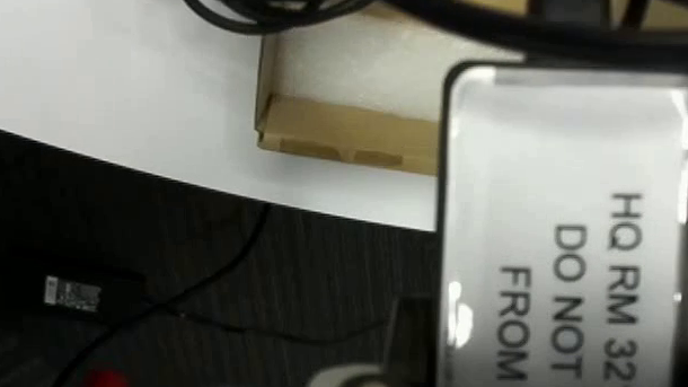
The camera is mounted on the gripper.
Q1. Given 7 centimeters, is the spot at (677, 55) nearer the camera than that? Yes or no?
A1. No

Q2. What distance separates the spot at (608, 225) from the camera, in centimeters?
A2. Approx. 13.5 centimeters

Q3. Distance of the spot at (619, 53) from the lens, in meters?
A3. Approx. 0.134 meters

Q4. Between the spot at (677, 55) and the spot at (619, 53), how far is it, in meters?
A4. Approx. 0.009 meters

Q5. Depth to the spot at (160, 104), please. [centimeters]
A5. Approx. 36.4 centimeters

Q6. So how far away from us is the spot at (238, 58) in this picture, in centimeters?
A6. Approx. 35.4 centimeters

